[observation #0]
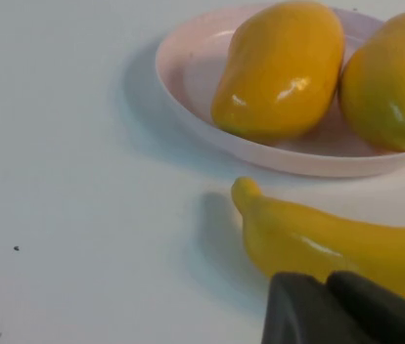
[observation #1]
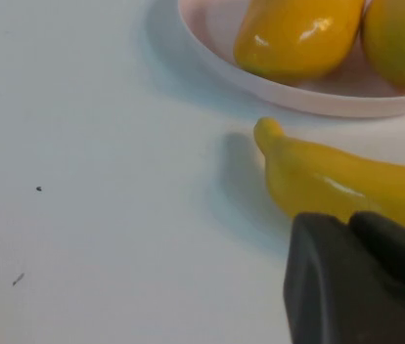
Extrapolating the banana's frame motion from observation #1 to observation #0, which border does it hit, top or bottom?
bottom
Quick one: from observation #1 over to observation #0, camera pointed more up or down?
up
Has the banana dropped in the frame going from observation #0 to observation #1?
no
